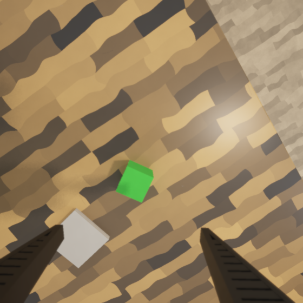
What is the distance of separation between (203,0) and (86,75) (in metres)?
0.142

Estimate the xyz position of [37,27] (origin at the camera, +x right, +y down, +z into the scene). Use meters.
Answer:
(-0.115, -0.125, 0.191)

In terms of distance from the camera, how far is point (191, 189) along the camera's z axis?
0.746ft

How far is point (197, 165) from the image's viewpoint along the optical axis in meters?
0.223

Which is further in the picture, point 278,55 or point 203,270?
point 278,55

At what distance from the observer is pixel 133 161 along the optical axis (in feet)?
0.706

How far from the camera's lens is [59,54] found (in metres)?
0.197

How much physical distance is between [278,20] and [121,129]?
1.076m

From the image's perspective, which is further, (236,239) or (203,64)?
(236,239)

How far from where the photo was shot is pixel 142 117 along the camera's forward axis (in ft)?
0.691

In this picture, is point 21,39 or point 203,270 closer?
point 21,39

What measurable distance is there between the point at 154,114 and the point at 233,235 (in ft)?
0.589

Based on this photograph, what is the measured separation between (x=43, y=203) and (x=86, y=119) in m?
0.112

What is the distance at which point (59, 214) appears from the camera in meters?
0.227

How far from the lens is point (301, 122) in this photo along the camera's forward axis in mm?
965

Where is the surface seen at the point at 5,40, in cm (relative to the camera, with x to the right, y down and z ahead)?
(-14.8, -11.3, 19.3)

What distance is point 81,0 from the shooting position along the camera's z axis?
0.619 ft

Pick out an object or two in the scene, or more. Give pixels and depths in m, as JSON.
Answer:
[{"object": "tile", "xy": [81, 238], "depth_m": 0.227}, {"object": "cube", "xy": [135, 181], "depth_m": 0.193}]
